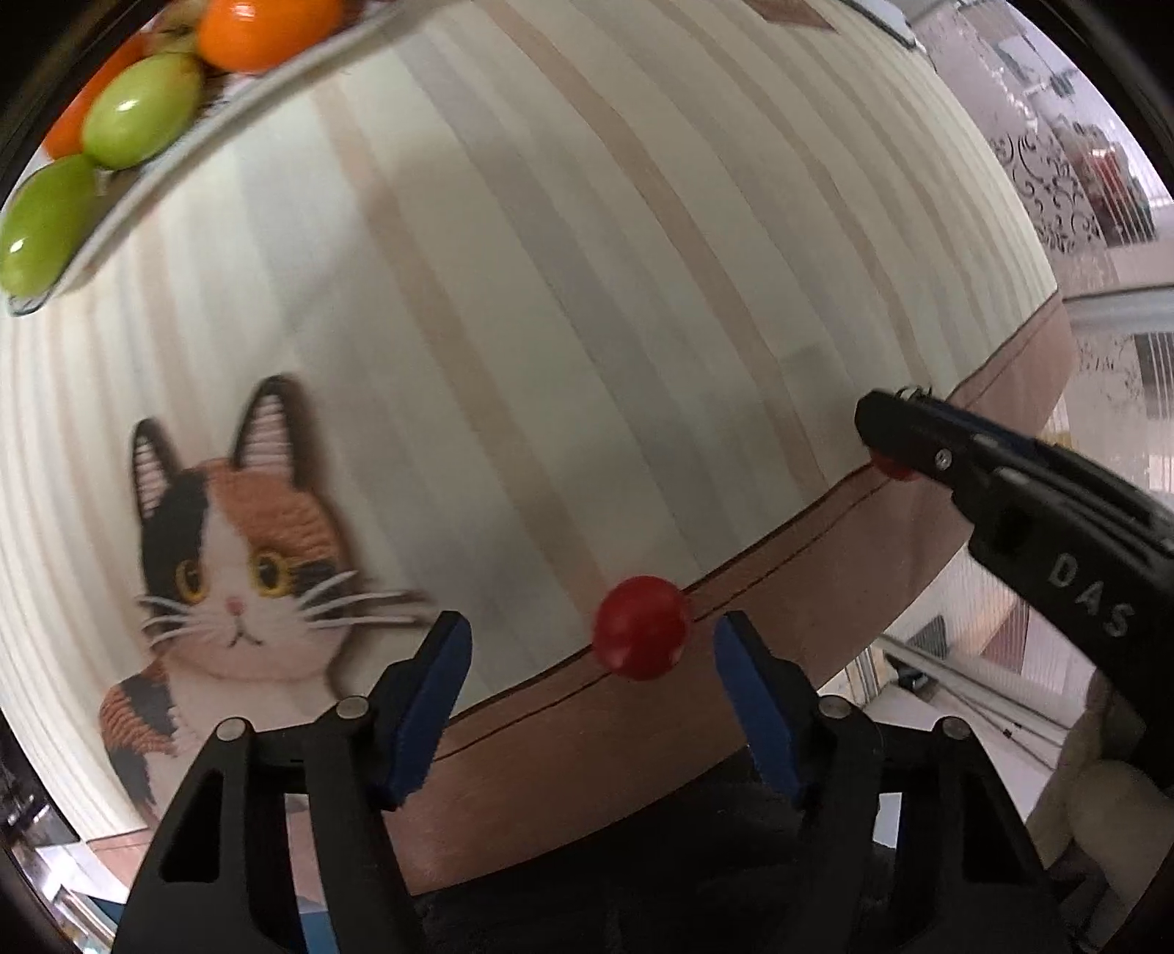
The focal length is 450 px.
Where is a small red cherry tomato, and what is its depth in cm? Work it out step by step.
Location: (642, 621)
Edge pixels: (595, 615), (685, 639)
Size in pixels = sqrt((685 - 595)^2 + (639 - 615)^2) = 93 px
Real size ≈ 2.9 cm
Depth = focal length * real size / size in pixels = 450 * 2.9 / 93 = 14.0 cm
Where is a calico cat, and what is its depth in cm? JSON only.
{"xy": [250, 597], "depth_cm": 12.0}
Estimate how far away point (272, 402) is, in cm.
11.7
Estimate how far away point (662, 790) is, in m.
0.15
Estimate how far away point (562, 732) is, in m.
0.14
